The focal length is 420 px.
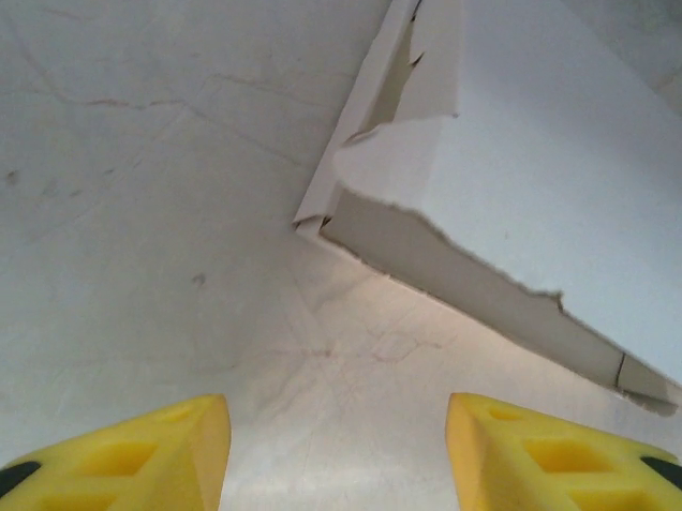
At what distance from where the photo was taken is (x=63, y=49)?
12.8cm

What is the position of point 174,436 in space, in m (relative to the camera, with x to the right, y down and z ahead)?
(-0.028, 0.031, 0.070)

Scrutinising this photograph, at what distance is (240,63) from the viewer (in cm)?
15.1

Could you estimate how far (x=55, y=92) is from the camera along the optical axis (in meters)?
0.126

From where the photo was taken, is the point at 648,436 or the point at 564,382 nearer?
the point at 564,382

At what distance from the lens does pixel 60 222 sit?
125mm

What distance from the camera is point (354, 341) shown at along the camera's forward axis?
0.163 m

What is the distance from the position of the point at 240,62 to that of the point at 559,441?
0.486 feet

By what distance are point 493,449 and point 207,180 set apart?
118 mm

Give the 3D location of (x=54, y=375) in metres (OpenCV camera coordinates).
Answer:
(-0.085, 0.036, 0.122)

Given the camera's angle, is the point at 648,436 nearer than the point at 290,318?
No

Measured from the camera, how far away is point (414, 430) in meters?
0.171

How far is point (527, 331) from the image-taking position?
0.656 ft

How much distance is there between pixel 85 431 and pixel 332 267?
0.314 feet

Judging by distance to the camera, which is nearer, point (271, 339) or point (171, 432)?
point (171, 432)

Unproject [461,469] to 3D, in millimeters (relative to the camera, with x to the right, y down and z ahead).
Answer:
(24, 43, 84)

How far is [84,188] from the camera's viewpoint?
0.420 feet

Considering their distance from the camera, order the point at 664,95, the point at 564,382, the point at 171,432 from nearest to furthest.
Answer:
1. the point at 171,432
2. the point at 564,382
3. the point at 664,95

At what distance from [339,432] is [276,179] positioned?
9.7 cm

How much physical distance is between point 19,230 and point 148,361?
5.4 centimetres

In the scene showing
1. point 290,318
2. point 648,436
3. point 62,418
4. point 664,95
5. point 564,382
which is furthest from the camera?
point 664,95

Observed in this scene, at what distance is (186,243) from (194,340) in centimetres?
3.2

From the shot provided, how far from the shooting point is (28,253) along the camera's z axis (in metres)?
0.121
